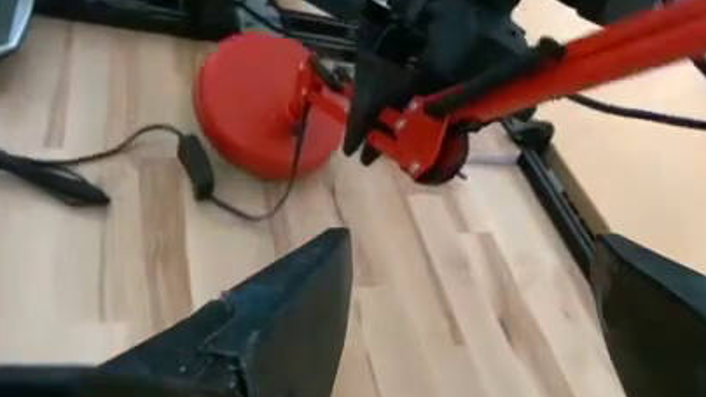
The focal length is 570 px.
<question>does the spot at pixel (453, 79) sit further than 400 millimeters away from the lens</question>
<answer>No</answer>
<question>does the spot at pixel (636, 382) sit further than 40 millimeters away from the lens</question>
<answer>Yes</answer>
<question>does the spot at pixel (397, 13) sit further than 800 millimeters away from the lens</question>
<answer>No</answer>
